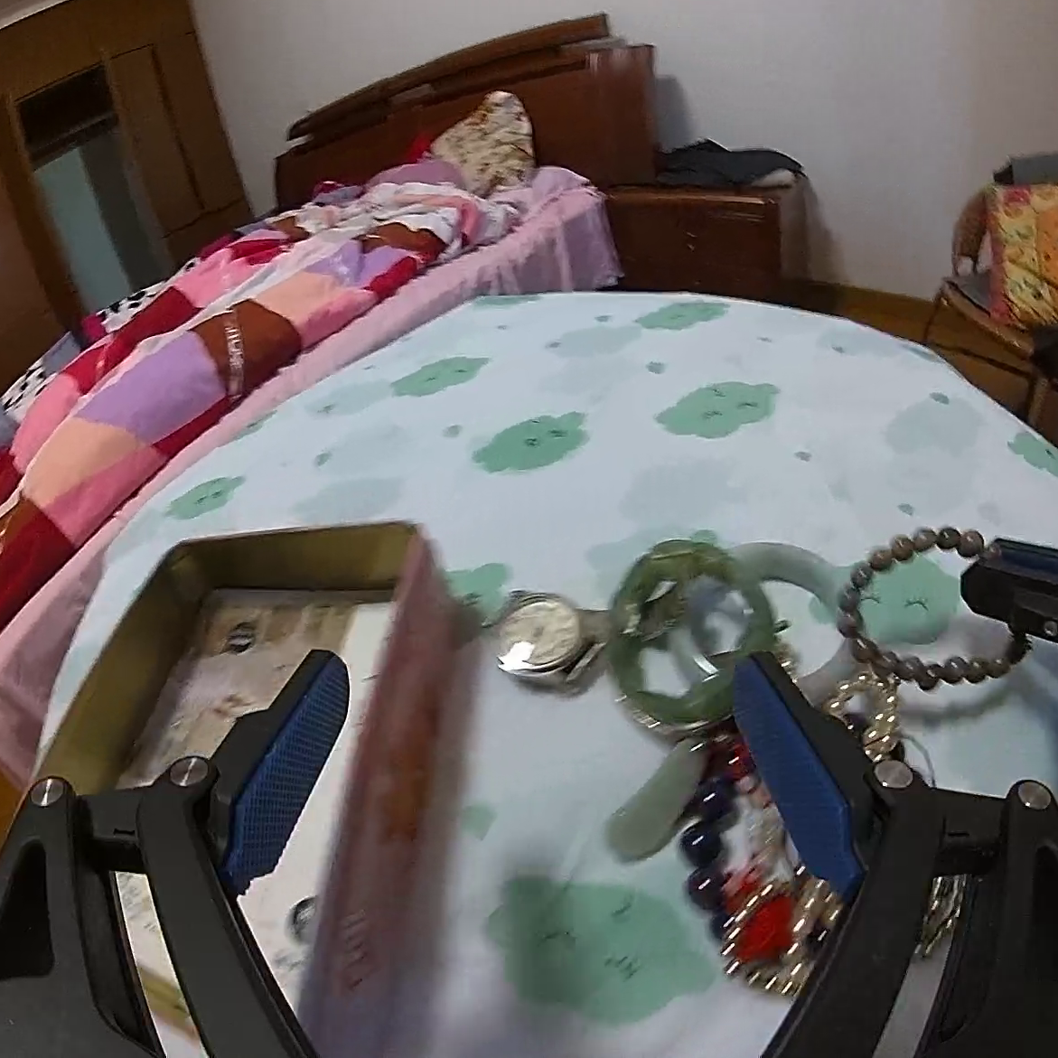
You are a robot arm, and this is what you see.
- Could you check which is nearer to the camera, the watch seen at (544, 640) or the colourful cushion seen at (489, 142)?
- the watch
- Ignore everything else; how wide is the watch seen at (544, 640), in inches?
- 1.6 in
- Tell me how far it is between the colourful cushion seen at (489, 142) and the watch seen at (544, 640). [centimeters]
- 178.8 cm
